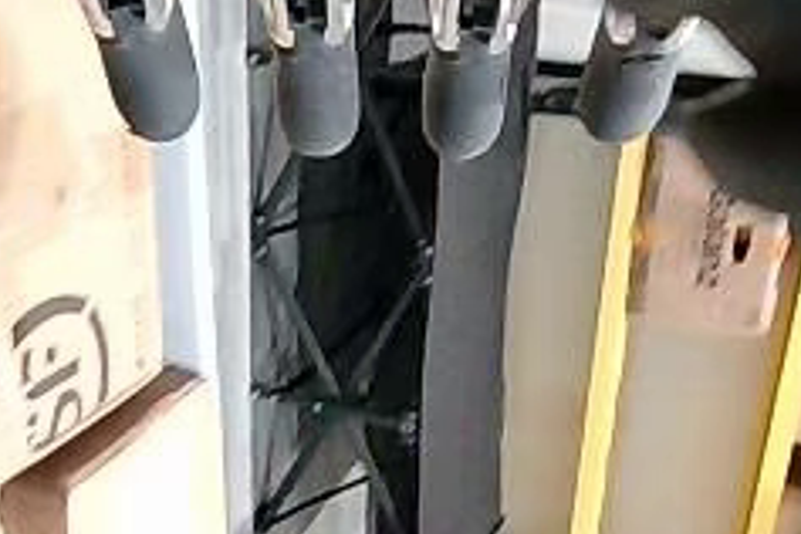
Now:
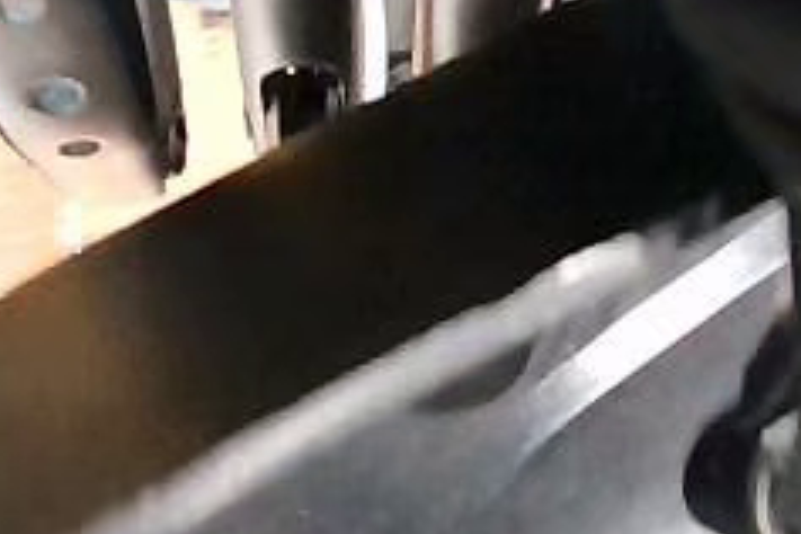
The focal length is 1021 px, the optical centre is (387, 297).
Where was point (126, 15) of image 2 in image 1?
on the gripper
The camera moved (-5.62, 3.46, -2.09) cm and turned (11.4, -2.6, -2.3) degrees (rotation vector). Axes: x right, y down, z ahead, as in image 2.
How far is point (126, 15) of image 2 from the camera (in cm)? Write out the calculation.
Same point in image 1: it moves with the camera, so can't triangulate
Depth by eye ≈ 9.9 cm
